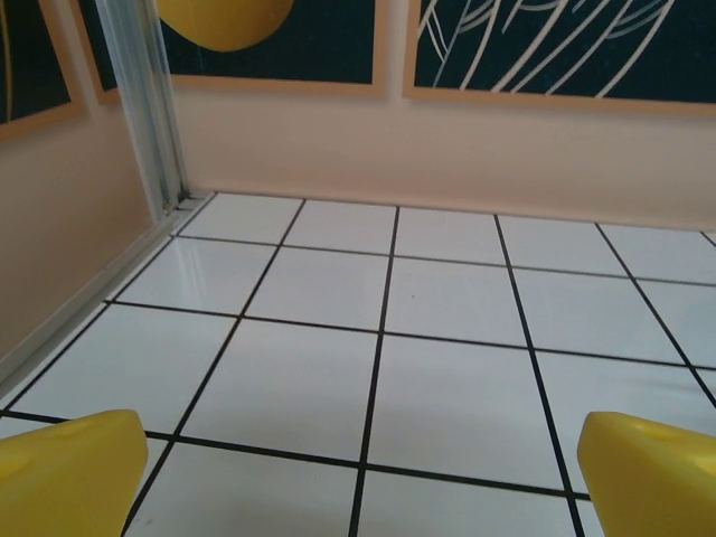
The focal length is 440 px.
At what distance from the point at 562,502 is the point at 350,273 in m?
0.213

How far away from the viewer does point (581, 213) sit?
0.471m

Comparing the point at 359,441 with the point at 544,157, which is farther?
the point at 544,157

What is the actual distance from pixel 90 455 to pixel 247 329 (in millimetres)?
226

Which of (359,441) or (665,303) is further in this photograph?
(665,303)

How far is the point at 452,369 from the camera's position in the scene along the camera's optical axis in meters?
0.273

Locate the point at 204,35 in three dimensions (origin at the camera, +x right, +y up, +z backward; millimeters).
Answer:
(-151, 235, -437)

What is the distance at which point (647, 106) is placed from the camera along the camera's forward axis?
412mm

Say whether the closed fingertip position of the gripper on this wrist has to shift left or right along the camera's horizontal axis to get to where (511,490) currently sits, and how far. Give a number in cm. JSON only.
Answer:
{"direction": "right", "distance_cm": 7.3}

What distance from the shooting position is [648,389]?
0.262m

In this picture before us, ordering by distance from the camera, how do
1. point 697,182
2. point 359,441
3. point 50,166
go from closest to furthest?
point 359,441 < point 50,166 < point 697,182

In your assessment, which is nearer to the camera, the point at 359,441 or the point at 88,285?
the point at 359,441

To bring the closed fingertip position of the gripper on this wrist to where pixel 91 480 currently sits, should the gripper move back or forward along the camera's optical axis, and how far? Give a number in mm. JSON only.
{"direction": "back", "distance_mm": 17}

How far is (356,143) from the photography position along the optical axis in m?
0.471

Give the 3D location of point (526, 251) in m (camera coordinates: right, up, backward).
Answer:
(0.152, 0.018, -0.394)

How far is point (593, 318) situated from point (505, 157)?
0.205 metres

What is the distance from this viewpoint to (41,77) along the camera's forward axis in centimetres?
34.8

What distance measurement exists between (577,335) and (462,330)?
0.079 meters

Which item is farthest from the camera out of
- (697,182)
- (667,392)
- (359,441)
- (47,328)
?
(697,182)

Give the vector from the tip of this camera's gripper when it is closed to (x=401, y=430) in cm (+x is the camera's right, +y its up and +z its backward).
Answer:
(2.3, -5.1, -14.3)

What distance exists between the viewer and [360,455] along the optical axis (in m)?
0.223

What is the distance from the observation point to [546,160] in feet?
1.477

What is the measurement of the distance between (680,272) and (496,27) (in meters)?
0.268

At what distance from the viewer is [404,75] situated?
0.430 m

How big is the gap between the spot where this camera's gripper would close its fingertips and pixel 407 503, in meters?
0.133

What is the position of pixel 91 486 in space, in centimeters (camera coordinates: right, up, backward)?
(-4.6, -3.8, -7.7)

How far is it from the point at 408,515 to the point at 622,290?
0.258 m
